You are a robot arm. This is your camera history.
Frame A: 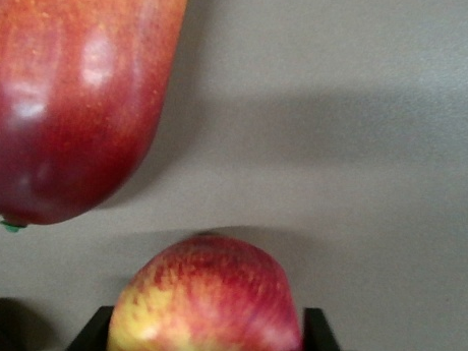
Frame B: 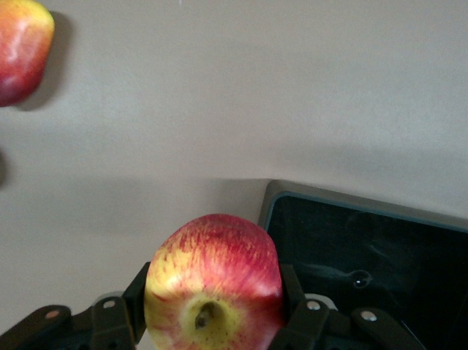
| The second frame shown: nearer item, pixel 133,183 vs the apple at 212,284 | apple at 212,284 |
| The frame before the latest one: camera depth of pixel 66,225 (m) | 0.176 |
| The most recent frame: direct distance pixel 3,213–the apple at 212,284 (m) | 0.378 |
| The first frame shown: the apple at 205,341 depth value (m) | 0.115 |
